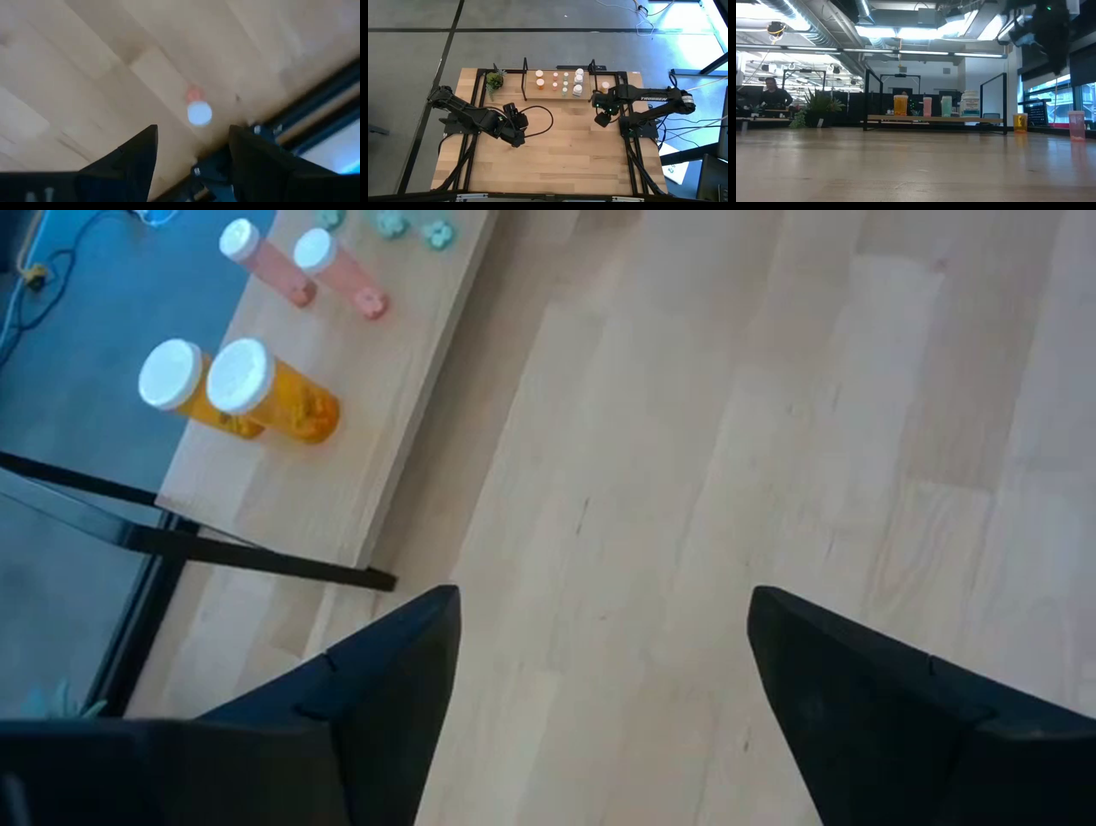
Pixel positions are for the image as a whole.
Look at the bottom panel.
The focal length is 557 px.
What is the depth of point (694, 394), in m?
0.341
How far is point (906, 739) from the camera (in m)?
0.065
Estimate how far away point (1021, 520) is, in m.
0.271
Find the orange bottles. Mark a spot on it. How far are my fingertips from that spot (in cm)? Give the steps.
Where the fingertips would meet: at (604, 620), depth ≈ 11.0 cm
Orange bottles: at (241, 387), depth ≈ 31.2 cm
Ahead = object depth - fingertip depth = 31.2 - 11.0 = 20.2 cm
Right of the fingertips ≈ -18.7 cm
Down from the fingertips ≈ -9.7 cm
Distance = sqrt(ahead^2 + right^2 + down^2) = sqrt(20.2^2 + (-18.7)^2 + (-9.7)^2) = 29.2 cm
